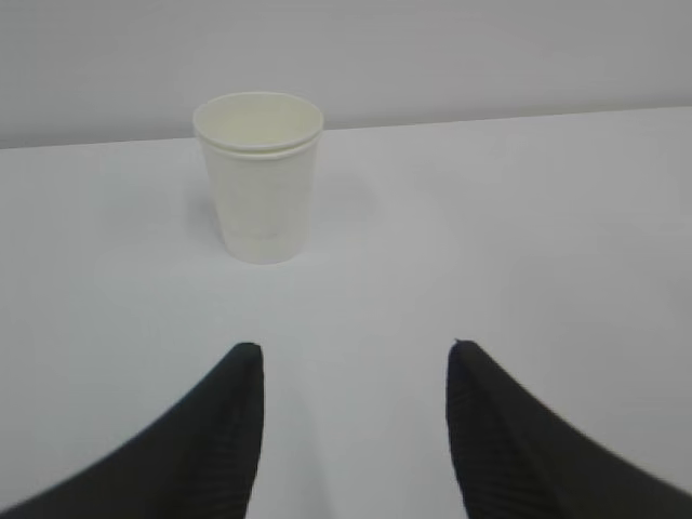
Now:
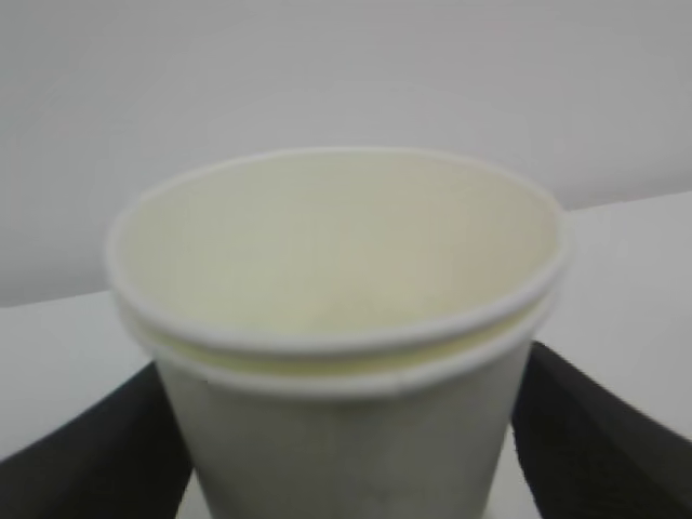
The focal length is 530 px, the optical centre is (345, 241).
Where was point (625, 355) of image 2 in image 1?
[401, 194]
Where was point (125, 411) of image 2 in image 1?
on the gripper
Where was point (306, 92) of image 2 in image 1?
[275, 48]
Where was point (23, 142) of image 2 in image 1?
[129, 65]
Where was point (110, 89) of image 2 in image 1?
[174, 41]
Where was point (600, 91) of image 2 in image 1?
[449, 58]
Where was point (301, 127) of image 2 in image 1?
[272, 66]
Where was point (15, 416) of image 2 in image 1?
[138, 190]
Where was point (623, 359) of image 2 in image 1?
[399, 195]
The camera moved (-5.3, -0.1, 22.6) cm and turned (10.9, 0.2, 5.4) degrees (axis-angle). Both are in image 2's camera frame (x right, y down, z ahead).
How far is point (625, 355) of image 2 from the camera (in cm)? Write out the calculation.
Match in image 1: (401, 194)
Lens distortion: small
Corrected for the turn = (401, 194) rotated by (-10.9, -0.2, -5.4) degrees = (399, 290)
Disparity in x = 399 - 625 = -226 px
Pixels from centre = 399 - 345 = 54 px
Depth = (focal length × move right - pixels from centre × move ahead) / disparity = (530 × (-5.3) - 54 × 22.6) / (-226) = (-2809 - 1220.4) / (-226) = -4029.4 / (-226) = 17.8 cm
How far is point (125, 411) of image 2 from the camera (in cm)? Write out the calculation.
Match in image 1: it moves with the camera, so can't triangulate
Depth by eye ≈ 8.8 cm
